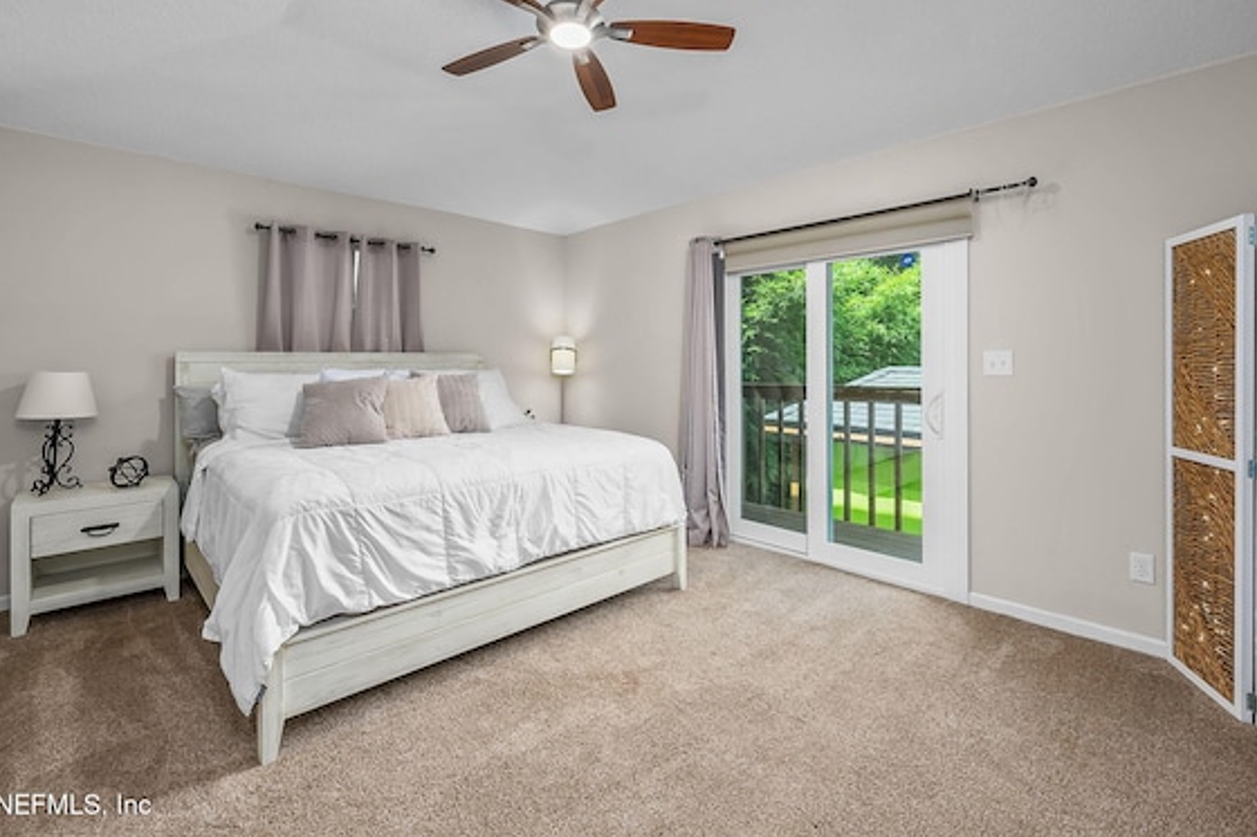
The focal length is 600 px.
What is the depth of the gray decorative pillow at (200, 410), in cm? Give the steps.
Endpoints: (197, 385), (197, 442)
Real span ~ 30.8 cm
Apparent span = 442 - 385 = 57 px
Depth = focal length * real span / apparent span = 600 * 30.8 / 57 = 324.2 cm
